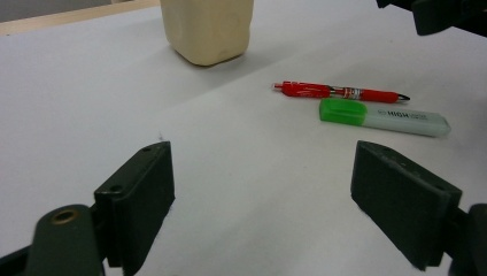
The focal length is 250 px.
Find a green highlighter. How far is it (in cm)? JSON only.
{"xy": [344, 112], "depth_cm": 23.6}
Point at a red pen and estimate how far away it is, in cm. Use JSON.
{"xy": [294, 89], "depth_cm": 26.3}
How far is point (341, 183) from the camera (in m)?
0.20
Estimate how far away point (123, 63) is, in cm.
28.4
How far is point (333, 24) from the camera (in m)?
0.41
